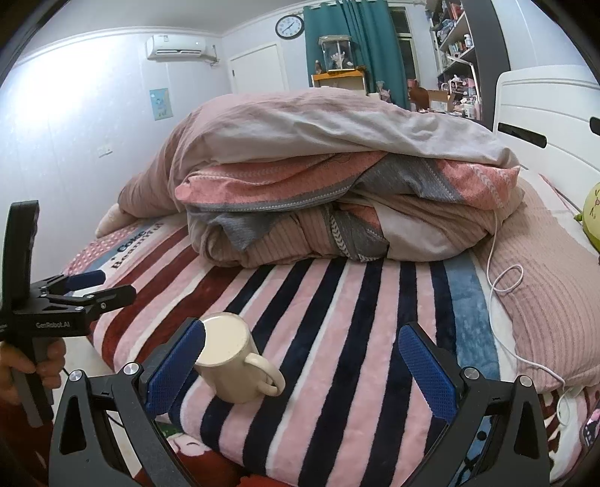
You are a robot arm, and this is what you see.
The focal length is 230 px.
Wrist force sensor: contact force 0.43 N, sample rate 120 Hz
Operator: Which sits in front relative to the camera, the spot at pixel column 270, row 204 or the spot at pixel column 234, row 383?
Robot: spot at pixel column 234, row 383
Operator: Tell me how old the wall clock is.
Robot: Can't tell its age from the photo.
Operator: How far is the cup at column 234, row 362 located from the spot at pixel column 234, row 383 in millimeters? No need to be exact. Digits only.
Robot: 33
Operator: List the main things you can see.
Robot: I can see a cream mug, a striped bed cover, folded bedding, a pink pillow, a white cable, teal curtains and an air conditioner.
Operator: The cup at column 234, row 362 — depth in millimeters? No need to be exact. Digits only.
Robot: 200
Operator: In this picture, how far from the camera is the spot at pixel column 388, row 419 in millimeters? No need to be exact. Digits only.
Robot: 194
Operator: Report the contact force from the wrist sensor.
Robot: The contact force is 0.43 N.
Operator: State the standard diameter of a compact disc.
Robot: A standard compact disc is 12 centimetres across.
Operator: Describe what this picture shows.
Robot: A gripper with blue pads reaches toward a cream mug on a striped bed with a pile of folded bedding in a bedroom.
